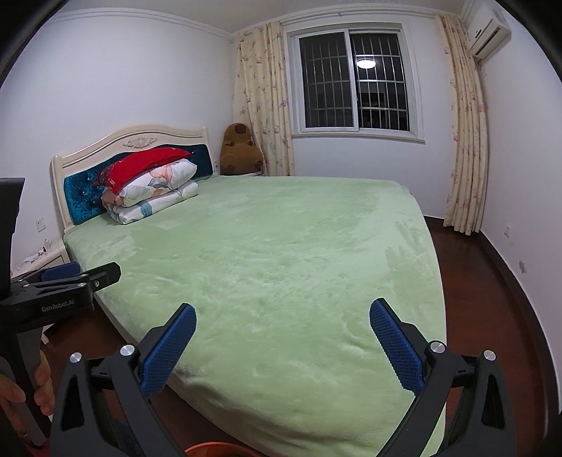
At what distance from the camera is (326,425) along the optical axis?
0.18 meters

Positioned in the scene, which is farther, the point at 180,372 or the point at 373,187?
the point at 373,187

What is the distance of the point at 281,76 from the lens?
76.07 inches

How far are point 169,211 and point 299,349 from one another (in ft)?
3.96

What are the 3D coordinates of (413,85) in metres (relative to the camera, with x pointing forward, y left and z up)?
(1.483, -1.377, 1.675)

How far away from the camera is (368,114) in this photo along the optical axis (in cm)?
203.8

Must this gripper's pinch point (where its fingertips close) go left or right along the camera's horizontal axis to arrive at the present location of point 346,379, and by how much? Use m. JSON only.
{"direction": "right", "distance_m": 0.082}

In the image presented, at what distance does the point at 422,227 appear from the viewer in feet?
2.16

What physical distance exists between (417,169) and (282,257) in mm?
2082

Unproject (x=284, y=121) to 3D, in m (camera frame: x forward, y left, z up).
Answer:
(2.191, -0.018, 1.411)

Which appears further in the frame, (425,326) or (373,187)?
(373,187)

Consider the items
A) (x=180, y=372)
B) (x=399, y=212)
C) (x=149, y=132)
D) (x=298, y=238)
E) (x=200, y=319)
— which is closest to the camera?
(x=180, y=372)

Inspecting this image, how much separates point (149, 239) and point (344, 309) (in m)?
0.78

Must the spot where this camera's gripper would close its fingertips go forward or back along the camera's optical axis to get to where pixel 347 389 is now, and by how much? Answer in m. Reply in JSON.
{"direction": "forward", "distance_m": 0.089}

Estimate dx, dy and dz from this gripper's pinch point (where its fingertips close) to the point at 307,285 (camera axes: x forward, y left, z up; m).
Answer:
(0.300, -0.050, -0.046)

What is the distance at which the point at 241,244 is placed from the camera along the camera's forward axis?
646 mm

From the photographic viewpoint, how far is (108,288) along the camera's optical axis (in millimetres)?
456

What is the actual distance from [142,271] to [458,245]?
7.737ft

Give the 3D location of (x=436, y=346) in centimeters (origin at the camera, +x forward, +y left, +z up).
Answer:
(6.3, -6.1, -4.0)

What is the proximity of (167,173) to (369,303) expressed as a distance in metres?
1.40

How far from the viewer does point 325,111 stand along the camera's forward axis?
7.418 ft

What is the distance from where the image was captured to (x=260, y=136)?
242.2cm

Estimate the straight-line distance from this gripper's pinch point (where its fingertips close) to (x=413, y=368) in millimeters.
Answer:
84

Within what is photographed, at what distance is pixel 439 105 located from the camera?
1.41m

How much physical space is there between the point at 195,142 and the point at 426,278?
236.5 cm

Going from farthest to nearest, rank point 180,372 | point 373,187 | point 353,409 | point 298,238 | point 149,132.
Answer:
point 149,132 → point 373,187 → point 298,238 → point 180,372 → point 353,409

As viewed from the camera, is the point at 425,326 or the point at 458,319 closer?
the point at 425,326
